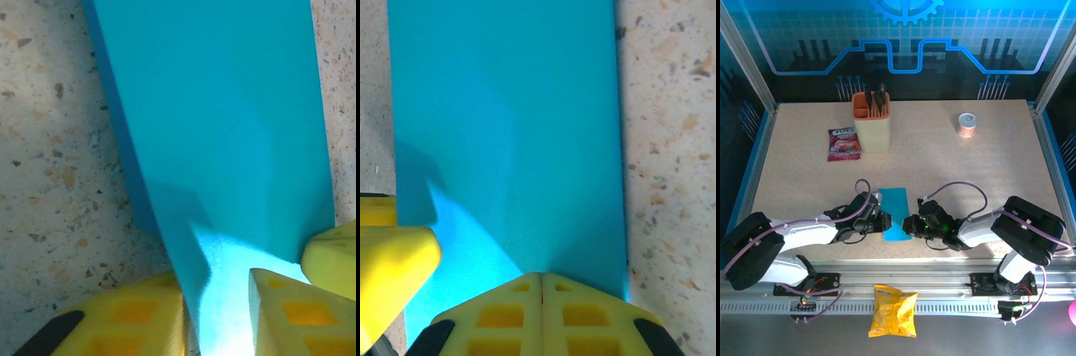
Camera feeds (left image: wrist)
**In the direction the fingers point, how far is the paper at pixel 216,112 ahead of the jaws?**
0.030m

